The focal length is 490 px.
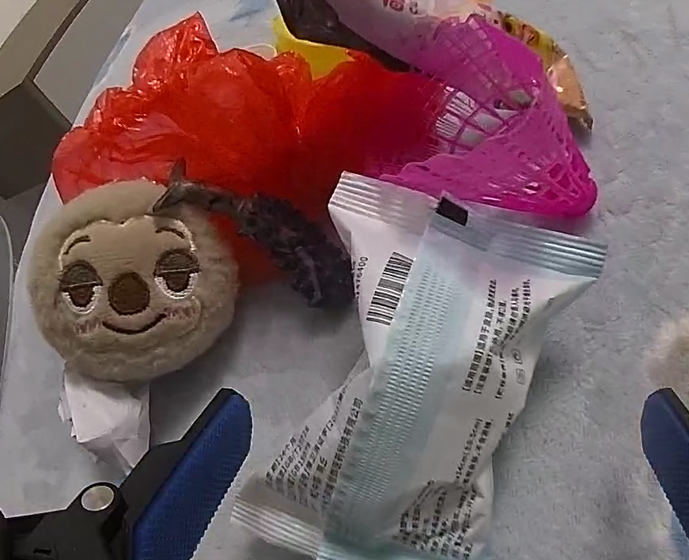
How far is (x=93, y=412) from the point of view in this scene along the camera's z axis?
0.14 metres

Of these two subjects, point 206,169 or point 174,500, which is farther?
point 206,169

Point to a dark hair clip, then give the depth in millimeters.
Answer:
(294, 239), 157 millimeters

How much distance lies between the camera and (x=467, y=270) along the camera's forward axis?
11.6 centimetres

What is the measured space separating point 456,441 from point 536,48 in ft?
0.45

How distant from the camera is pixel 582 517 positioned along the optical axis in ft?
0.36

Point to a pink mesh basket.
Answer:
[508,128]

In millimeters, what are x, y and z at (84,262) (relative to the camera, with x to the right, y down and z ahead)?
(-84, -5, 140)

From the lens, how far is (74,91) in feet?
2.17

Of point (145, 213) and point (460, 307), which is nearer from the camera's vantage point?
point (460, 307)

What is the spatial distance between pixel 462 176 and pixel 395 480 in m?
0.09

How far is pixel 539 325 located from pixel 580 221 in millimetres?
56

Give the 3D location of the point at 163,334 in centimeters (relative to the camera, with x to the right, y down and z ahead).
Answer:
(-5.9, 1.7, 14.9)

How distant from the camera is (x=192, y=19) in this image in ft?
0.61

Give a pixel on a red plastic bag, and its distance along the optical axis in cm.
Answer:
[255, 120], 14.8 cm

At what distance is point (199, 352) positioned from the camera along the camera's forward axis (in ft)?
0.53

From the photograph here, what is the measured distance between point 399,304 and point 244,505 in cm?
7.4

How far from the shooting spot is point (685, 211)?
0.14m

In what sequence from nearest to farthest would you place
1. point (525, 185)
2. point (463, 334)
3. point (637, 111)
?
point (463, 334) < point (525, 185) < point (637, 111)

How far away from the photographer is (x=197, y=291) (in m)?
0.15
